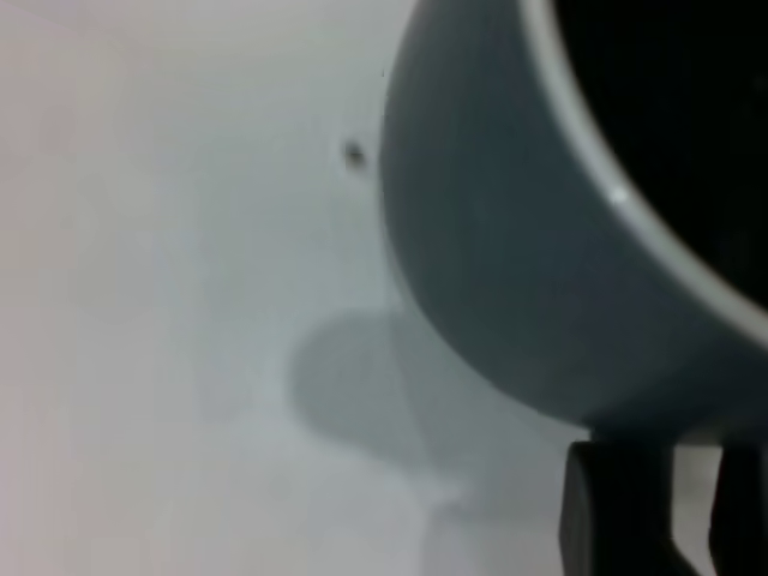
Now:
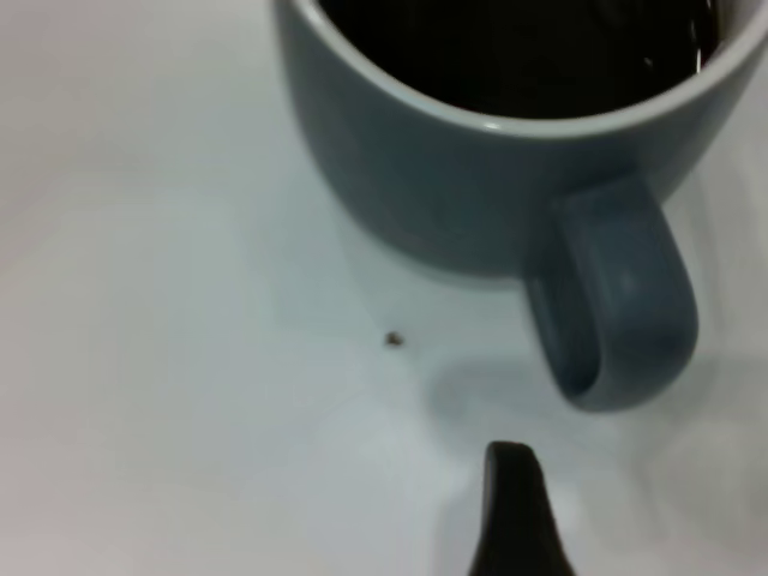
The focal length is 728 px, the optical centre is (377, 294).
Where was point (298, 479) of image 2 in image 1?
[229, 332]
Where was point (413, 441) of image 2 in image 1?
[374, 302]
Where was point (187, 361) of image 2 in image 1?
[101, 171]
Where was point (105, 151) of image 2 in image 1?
out of view
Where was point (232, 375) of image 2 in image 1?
[158, 195]
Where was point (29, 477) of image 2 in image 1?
out of view
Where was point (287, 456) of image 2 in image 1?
[218, 303]
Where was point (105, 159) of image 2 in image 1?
out of view
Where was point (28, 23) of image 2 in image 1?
out of view
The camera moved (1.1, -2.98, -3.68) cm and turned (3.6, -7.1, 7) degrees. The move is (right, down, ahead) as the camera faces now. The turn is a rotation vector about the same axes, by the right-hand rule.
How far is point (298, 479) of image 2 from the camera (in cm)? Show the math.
In image 1: (229, 332)
Lens distortion: small
Corrected for the turn = (229, 332) rotated by (-3.6, 7.1, -7) degrees = (329, 389)
Parallax in y = 389 − 479 = -90 px
Pixels from centre = 389 − 294 = 95 px
Depth = (focal length × move down − pixels from centre × move ahead) / parallax = (728 × (-2.98) − 95 × (-3.68)) / (-90) = (-2169.44 − (-349.6)) / (-90) = -1819.84 / (-90) = 20.2 cm
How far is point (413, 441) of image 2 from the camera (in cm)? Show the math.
In image 1: (374, 302)
Lens distortion: small
Corrected for the turn = (374, 302) rotated by (-3.6, 7.1, -7) degrees = (468, 343)
Parallax in y = 343 − 441 = -98 px
Pixels from centre = 343 − 294 = 49 px
Depth = (focal length × move down − pixels from centre × move ahead) / parallax = (728 × (-2.98) − 49 × (-3.68)) / (-98) = (-2169.44 − (-180.32)) / (-98) = -1989.12 / (-98) = 20.3 cm
